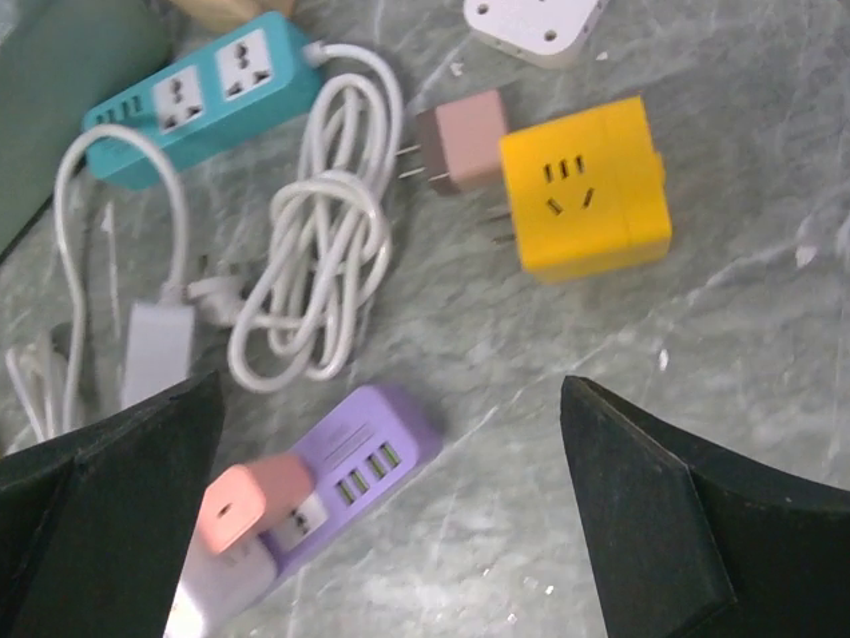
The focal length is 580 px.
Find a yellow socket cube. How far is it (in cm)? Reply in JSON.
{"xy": [583, 170], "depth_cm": 23.3}
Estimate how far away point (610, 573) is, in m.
0.11
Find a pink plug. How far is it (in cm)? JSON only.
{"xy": [257, 491], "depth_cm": 26.0}
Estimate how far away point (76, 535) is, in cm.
8.7
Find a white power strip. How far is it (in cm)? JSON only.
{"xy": [532, 26], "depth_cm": 28.8}
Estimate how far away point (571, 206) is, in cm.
23.2
